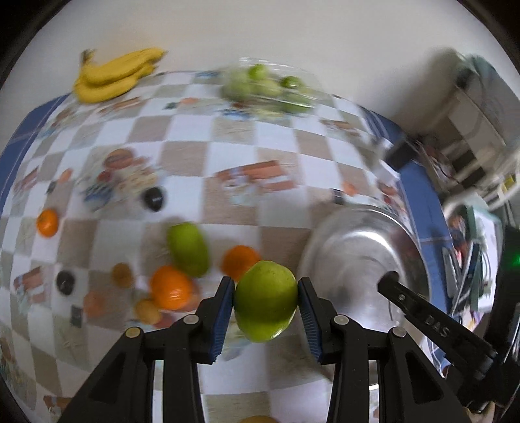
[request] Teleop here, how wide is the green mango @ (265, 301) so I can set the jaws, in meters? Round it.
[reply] 0.04
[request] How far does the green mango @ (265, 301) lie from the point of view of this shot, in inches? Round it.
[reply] 4
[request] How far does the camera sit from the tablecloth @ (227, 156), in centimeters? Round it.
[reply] 25
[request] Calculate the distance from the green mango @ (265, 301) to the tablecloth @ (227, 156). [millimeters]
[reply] 208
